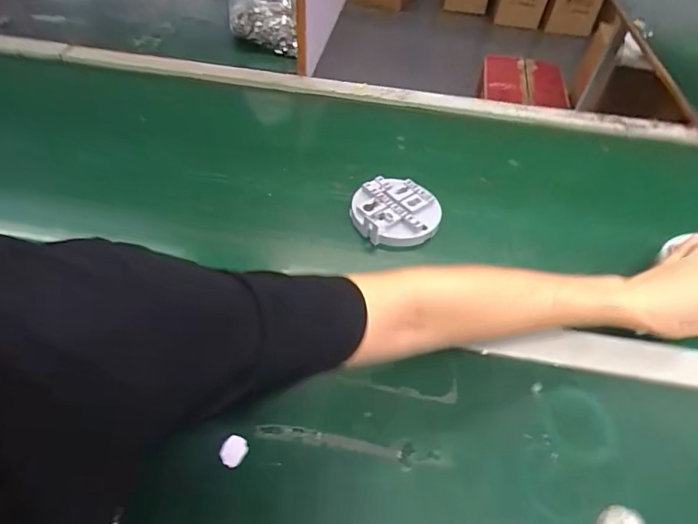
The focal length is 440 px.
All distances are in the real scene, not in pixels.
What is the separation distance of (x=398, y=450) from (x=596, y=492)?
0.489ft

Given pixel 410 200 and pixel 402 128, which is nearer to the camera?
pixel 410 200

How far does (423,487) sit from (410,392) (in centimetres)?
7.3

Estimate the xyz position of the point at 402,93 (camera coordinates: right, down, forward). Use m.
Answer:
(0.087, -0.275, 0.725)

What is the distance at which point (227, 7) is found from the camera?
83.8 cm

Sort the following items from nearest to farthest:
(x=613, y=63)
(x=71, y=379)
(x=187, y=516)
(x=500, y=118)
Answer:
(x=71, y=379) < (x=187, y=516) < (x=500, y=118) < (x=613, y=63)

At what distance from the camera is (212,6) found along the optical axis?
2.845 feet

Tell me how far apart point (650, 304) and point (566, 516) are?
18.2cm

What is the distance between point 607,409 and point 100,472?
1.304ft

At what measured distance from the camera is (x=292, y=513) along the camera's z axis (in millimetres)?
319

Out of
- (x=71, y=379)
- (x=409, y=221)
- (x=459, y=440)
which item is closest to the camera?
(x=71, y=379)

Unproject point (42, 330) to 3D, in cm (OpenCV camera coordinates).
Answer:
(-15.1, 3.4, 21.9)

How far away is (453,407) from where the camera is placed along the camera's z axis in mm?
370

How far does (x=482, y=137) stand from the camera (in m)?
0.63

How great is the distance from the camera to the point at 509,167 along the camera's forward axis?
1.931 ft

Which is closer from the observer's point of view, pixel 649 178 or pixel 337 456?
pixel 337 456

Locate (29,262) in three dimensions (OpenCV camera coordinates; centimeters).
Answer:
(-13.7, 0.0, 19.0)

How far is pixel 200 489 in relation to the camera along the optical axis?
1.057 feet

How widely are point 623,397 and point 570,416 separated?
0.05 m

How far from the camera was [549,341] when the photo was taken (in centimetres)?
41.4

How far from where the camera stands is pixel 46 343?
225mm

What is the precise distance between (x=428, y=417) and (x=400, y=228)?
0.688 feet

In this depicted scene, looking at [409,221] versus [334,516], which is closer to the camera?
[334,516]
